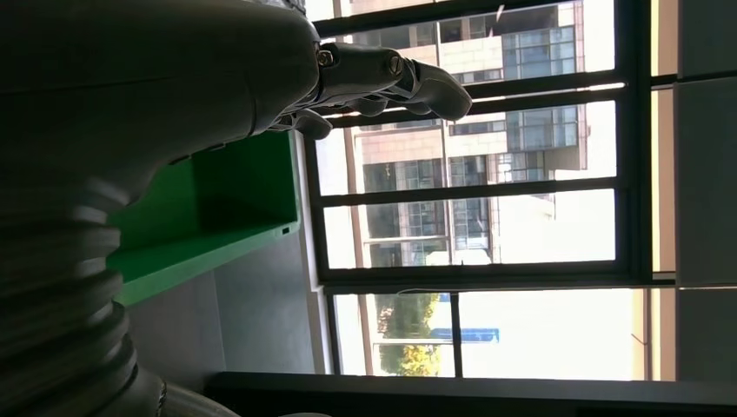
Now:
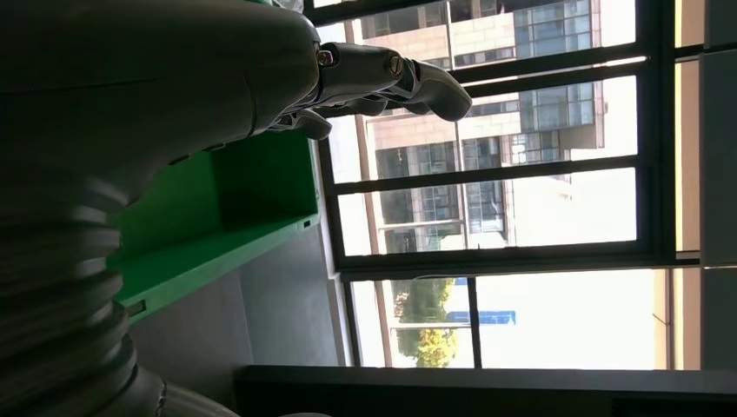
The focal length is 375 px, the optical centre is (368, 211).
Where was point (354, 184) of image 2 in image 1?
[340, 197]
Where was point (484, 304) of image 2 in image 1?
[467, 321]
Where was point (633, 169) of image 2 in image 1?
[612, 191]
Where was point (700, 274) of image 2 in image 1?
[675, 295]
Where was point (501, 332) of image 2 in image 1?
[485, 349]
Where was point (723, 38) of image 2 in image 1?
[695, 69]
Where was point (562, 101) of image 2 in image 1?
[547, 123]
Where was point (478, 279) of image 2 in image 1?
[461, 295]
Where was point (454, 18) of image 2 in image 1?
[443, 39]
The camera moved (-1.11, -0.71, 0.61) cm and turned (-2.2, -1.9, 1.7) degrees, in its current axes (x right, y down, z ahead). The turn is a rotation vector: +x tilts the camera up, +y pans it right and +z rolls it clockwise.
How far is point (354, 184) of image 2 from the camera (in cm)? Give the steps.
In image 1: (340, 197)
Lens distortion: small
Corrected for the turn = (340, 197) rotated by (2.2, 1.9, -1.7) degrees = (352, 183)
Shift in x = 352 - 354 = -2 px, too small to triangulate
Depth ~ 270.4 cm
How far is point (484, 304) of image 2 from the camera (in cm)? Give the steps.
In image 1: (467, 321)
Lens distortion: small
Corrected for the turn = (467, 321) rotated by (2.2, 1.9, -1.7) degrees = (482, 303)
Shift in x = 482 - 484 = -2 px, too small to triangulate
Depth ~ 252.5 cm
